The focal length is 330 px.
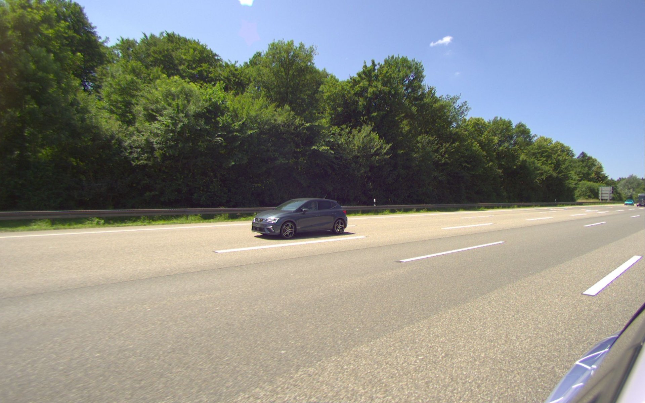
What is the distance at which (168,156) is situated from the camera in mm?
23163

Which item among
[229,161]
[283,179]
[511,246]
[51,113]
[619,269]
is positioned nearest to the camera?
[619,269]

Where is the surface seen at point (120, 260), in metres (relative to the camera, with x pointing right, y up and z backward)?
(-4.51, -1.39, -7.62)

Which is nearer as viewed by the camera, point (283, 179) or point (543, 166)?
point (283, 179)

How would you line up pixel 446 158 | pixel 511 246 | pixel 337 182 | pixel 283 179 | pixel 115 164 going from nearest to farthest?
pixel 511 246, pixel 115 164, pixel 283 179, pixel 337 182, pixel 446 158

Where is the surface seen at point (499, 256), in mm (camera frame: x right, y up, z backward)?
(4676, -1461, -8607)

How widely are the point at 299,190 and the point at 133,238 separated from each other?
1897cm

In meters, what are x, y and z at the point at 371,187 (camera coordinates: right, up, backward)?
(5.64, 1.08, -35.56)

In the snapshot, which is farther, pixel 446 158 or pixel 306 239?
pixel 446 158

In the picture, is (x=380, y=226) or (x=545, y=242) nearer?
(x=545, y=242)

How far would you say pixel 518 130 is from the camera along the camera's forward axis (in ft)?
202

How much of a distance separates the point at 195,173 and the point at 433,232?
17.7 metres

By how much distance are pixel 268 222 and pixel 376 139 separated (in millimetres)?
23998

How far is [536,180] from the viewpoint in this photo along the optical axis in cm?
6922

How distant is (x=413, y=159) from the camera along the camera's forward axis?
134ft

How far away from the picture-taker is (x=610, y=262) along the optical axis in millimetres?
8006

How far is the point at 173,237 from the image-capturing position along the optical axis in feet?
39.0

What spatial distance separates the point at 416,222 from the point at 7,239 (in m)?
18.3

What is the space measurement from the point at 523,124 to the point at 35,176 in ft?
229

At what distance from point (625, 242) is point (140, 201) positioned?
81.5 feet

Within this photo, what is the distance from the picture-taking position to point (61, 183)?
19.5 meters

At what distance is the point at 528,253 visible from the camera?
29.9ft

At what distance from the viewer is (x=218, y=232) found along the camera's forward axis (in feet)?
44.6
